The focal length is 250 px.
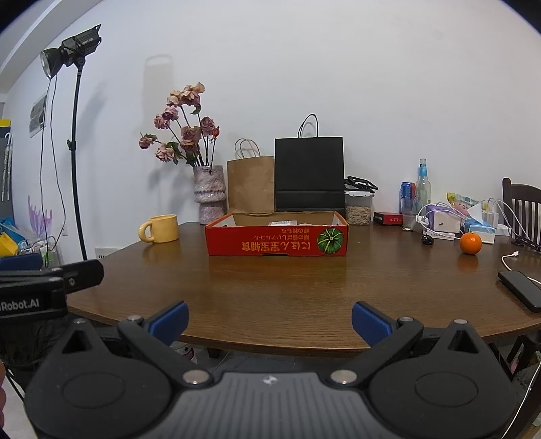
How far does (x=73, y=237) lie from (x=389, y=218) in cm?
187.8

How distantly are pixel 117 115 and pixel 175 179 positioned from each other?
578 mm

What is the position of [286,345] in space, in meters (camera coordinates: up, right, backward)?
(-0.115, 0.017, -0.266)

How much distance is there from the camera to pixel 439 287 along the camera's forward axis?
363 mm

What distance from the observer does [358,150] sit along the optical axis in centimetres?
91.1

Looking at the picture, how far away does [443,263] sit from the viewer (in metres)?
0.465

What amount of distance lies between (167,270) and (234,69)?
36.52 inches

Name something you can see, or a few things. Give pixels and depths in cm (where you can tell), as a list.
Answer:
- dark phone (522,290)
- red cardboard tray (276,241): 55.7 cm
- orange (471,243): 48.7 cm

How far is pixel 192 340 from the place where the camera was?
11.27 inches

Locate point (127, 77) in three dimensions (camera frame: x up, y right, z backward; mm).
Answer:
(937, -811, -1008)

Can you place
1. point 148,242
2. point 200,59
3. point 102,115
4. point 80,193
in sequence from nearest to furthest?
1. point 148,242
2. point 200,59
3. point 102,115
4. point 80,193

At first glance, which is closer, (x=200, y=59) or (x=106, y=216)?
(x=200, y=59)

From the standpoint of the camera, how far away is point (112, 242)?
128.2 cm

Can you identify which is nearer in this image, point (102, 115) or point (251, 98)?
point (251, 98)

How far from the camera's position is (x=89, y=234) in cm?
131.3

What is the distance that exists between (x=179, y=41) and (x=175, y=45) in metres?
0.028

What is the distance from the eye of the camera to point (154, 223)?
0.723 meters

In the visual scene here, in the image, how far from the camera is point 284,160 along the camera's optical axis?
0.882 m
